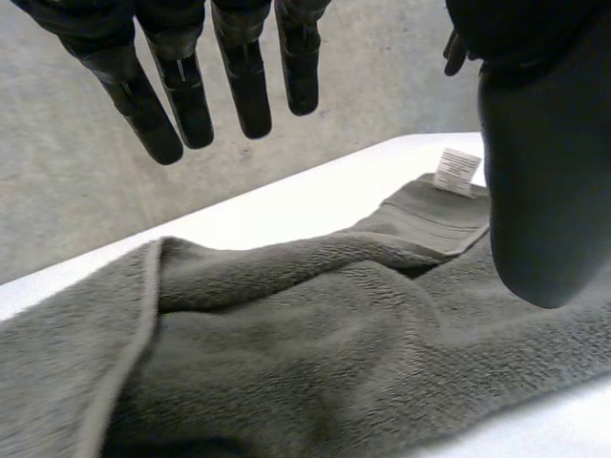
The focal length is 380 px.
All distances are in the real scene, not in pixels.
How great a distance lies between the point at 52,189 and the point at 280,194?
1.163 feet

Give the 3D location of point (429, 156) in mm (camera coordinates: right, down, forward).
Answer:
(225, -140, 687)

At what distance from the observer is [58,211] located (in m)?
0.57

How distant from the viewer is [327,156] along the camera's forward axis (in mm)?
846

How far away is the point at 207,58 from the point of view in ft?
2.16

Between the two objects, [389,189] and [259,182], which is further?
[259,182]

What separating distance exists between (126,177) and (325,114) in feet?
1.41

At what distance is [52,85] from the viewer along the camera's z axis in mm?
540

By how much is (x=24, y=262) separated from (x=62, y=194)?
116mm

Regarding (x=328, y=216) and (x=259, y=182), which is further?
(x=259, y=182)

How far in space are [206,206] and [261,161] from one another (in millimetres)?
143

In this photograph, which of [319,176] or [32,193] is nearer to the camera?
[32,193]

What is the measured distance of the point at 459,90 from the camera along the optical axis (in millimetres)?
1067

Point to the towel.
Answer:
(334,343)

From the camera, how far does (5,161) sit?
1.723ft

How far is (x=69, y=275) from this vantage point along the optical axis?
51.9 cm

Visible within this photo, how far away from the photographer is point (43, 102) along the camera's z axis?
21.18 inches

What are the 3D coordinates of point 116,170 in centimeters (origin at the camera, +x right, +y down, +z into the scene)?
(-30.9, -10.1, 60.9)
